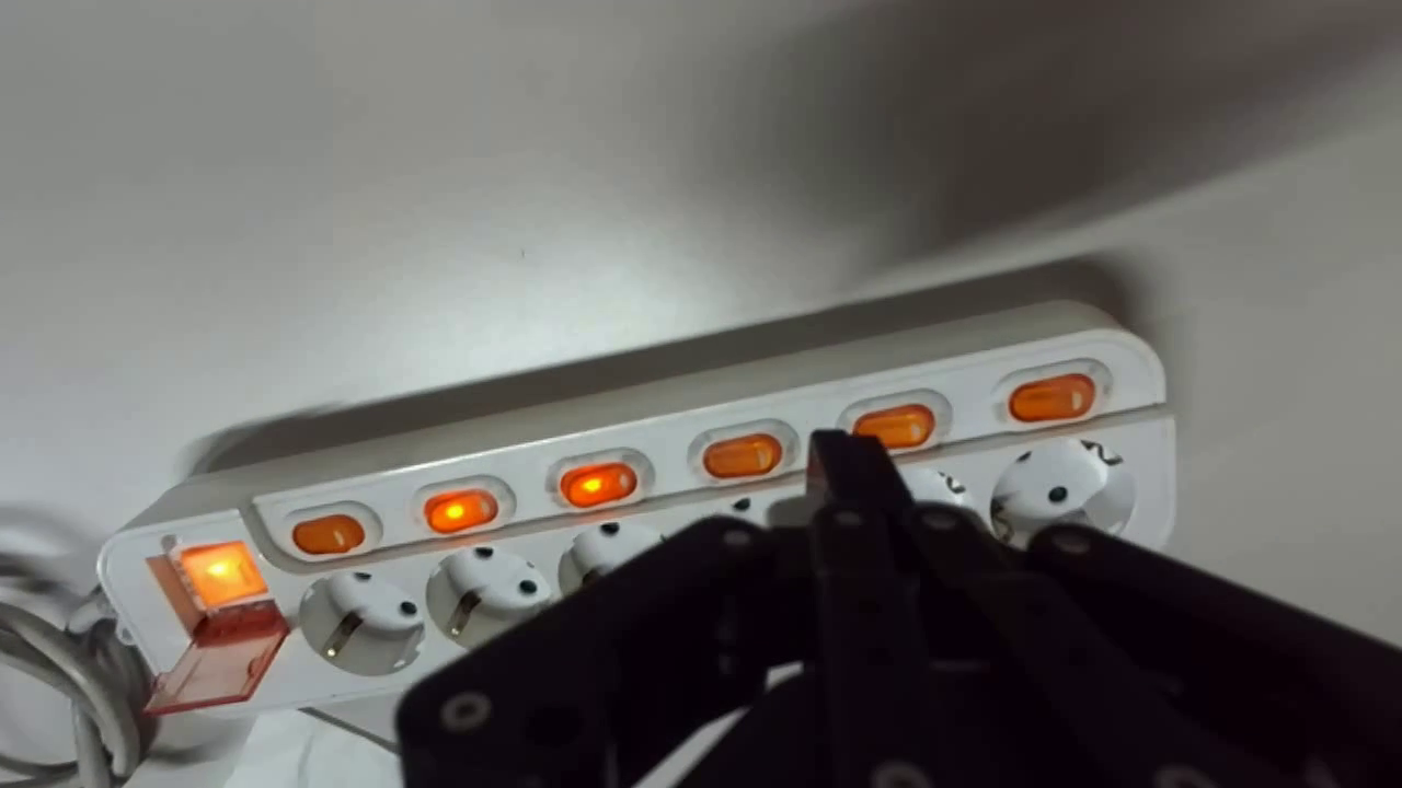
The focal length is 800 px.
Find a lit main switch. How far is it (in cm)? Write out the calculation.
Position in the image: (221, 575)
Edges: (190, 582), (255, 562)
Size in the image = √((255 - 190)² + (582 - 562)²) = 68 px
True size ≈ 2.2 cm
Distance = focal length × true size / size in the image = 800 × 2.2 / 68 = 25.9 cm
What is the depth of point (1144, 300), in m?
0.24
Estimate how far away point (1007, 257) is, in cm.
23.8
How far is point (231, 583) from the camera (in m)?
0.25
